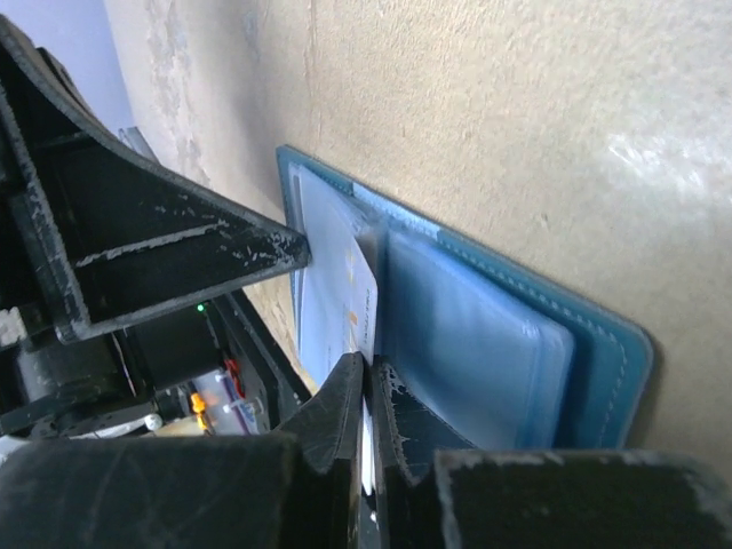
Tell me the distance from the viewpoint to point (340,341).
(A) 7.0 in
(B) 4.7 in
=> (A)
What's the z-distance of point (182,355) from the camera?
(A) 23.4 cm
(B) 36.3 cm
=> (B)
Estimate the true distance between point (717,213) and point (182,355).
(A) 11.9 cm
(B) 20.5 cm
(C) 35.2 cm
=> (C)
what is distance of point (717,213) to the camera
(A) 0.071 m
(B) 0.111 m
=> (A)
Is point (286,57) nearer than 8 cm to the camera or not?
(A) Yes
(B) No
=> (B)
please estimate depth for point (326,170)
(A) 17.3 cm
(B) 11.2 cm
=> (A)
